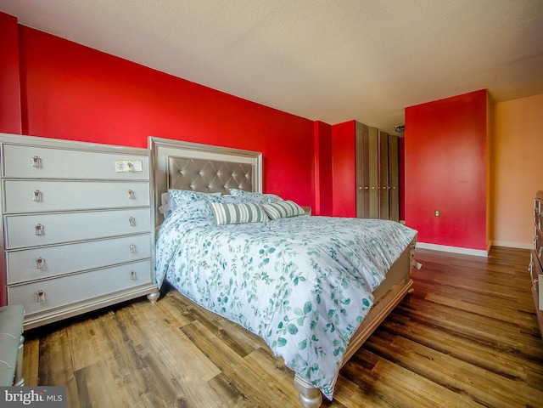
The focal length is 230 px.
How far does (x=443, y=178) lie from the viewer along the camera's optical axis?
11.9ft

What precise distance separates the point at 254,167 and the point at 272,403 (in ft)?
9.04

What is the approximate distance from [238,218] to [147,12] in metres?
1.76

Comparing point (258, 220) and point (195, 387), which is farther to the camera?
point (258, 220)

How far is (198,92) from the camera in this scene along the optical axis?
288cm

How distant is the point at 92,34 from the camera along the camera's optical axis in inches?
77.3

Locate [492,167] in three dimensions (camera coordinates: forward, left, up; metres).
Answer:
(3.89, -3.76, 0.63)

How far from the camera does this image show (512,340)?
147 cm

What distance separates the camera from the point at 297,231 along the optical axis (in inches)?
66.2

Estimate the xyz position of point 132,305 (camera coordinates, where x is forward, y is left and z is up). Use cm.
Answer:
(203, 123, -90)

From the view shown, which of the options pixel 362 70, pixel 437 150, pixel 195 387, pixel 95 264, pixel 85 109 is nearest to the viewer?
pixel 195 387

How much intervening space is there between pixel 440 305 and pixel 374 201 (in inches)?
132

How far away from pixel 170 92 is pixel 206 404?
286cm

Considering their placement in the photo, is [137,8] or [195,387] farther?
[137,8]

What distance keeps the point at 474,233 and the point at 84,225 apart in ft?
15.5

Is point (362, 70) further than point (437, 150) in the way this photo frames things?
No

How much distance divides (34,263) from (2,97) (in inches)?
49.8

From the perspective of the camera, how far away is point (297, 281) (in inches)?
42.5

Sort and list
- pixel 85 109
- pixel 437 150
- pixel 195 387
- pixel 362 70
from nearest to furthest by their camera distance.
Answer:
pixel 195 387 → pixel 85 109 → pixel 362 70 → pixel 437 150

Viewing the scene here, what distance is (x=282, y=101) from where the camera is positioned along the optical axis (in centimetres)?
352

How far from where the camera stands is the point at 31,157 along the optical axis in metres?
1.53

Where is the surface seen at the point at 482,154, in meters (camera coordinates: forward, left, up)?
(3.28, -3.03, 0.71)

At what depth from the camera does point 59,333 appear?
162cm
